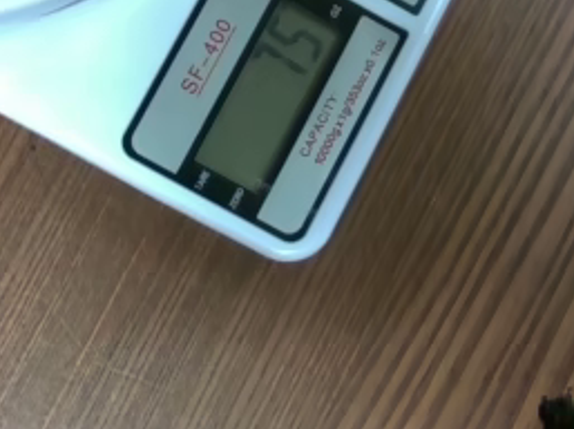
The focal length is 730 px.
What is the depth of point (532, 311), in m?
0.215
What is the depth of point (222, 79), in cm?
19.8
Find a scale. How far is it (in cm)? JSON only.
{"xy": [197, 30], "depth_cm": 19.8}
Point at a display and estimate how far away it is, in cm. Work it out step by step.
Position in the image: (295, 48)
Opposite edges: (228, 178), (311, 14)
Apparent size = √((311 − 228)² + (178 − 14)²) = 184 px
Actual size ≈ 5.1 cm
Depth = focal length × actual size / apparent size = 730 × 5.1 / 184 = 20.2 cm
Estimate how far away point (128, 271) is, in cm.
21.5
